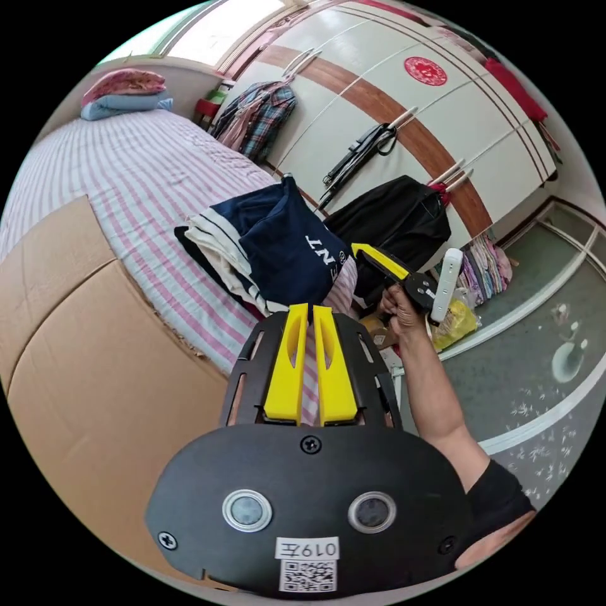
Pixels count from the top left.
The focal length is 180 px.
Input: What distance separates pixel 260,394 from the camera in m?
Output: Approximately 0.069 m.
Input: Estimate the real-world distance between pixel 215,288 and pixel 260,394. I need it in m.
Output: Approximately 0.227 m.
Input: Depth to pixel 281,461, please. I need it in m.
Output: Approximately 0.042 m.
Input: How far away from the viewer does pixel 319,180 sit in m?
Output: Approximately 1.215 m.
Input: Estimate the distance from the camera to pixel 215,288. I need it in m.
Output: Approximately 0.250 m.
Input: Checking: how far is pixel 355,230 from my camera right now in m?
Output: Approximately 1.179 m.
Input: Report the depth value at pixel 219,302. I need it in m.
Output: Approximately 0.245 m.
